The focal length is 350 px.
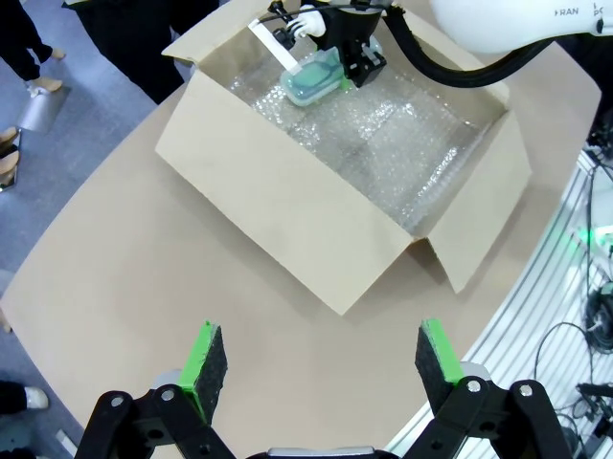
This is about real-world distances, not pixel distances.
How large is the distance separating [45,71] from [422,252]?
7.431 feet

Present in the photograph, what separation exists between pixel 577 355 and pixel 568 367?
1.52 inches

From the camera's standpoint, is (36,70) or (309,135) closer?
(309,135)

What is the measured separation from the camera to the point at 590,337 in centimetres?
59.0

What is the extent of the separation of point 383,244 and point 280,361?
0.20 metres

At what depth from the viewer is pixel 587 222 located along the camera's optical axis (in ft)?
2.10

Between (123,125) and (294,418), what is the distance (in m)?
1.54

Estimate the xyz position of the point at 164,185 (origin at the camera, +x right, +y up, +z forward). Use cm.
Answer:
(-20.5, 7.1, 47.1)

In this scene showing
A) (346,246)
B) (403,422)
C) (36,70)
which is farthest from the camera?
(36,70)

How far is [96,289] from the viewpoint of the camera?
0.44m

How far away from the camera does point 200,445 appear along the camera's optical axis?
0.246 feet

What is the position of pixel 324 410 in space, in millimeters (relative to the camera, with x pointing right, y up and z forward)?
(24, -234, 422)

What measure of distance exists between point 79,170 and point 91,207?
121.9 cm

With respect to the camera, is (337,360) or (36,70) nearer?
(337,360)

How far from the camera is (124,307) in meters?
0.43

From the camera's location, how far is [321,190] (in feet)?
1.26

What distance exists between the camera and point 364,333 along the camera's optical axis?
0.44 m

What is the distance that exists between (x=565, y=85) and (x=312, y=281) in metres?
0.69

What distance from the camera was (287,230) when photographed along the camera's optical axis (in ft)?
1.34

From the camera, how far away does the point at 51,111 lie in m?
1.45

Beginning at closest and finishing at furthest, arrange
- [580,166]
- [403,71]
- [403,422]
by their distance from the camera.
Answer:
[403,422]
[403,71]
[580,166]

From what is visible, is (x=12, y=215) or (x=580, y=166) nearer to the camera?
(x=580, y=166)

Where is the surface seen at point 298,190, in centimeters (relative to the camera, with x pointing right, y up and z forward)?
(-0.9, 5.0, 39.3)
